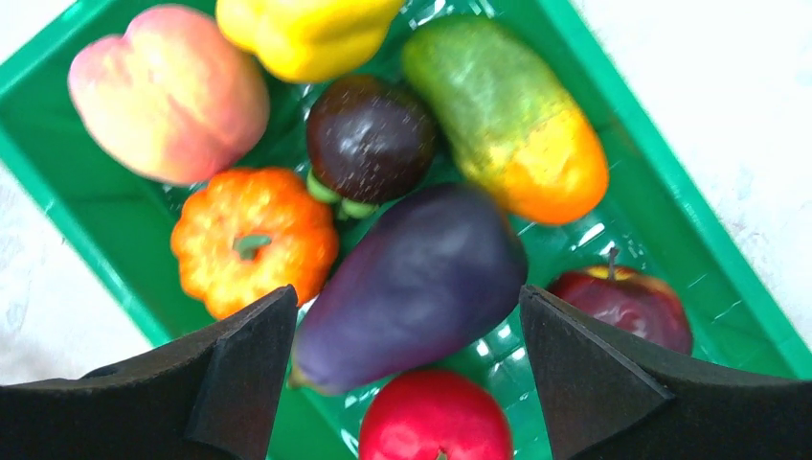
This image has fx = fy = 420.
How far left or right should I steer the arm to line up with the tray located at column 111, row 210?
Maybe 15.4 centimeters to the left.
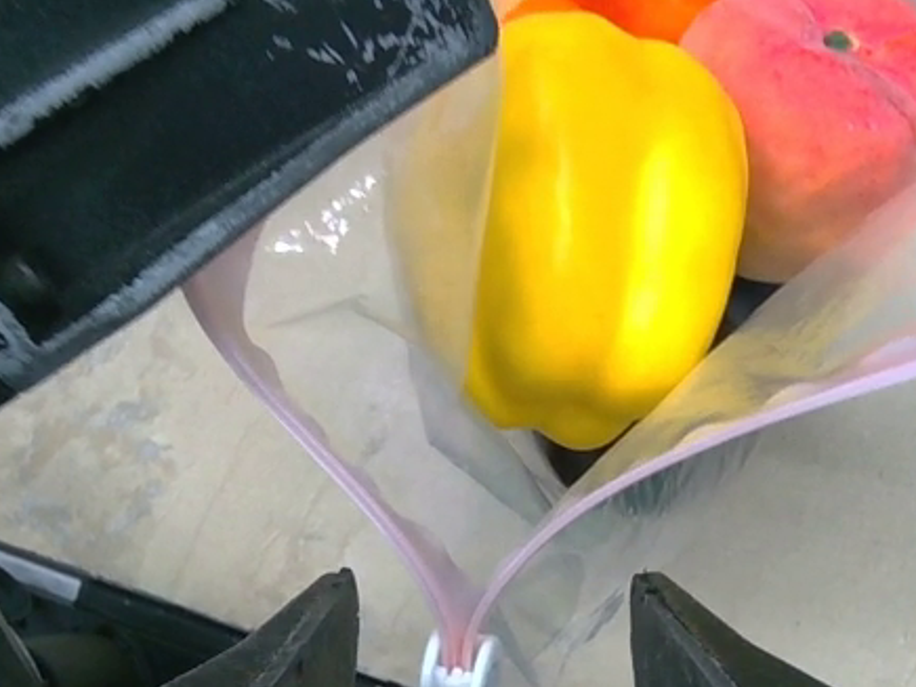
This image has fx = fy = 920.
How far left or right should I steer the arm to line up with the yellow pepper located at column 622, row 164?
Maybe 2.5 centimeters to the right.
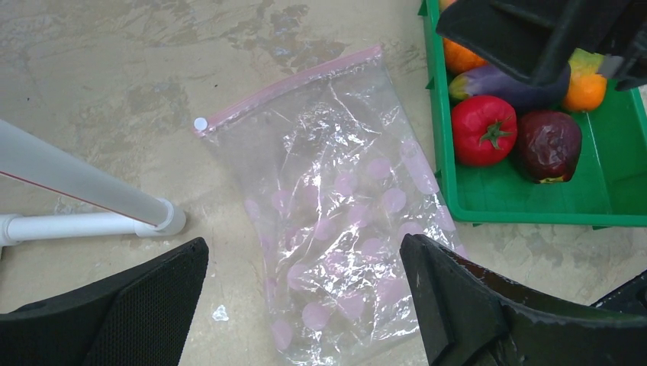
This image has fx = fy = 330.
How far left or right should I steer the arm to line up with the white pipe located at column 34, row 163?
Maybe 15.0 centimeters to the left.
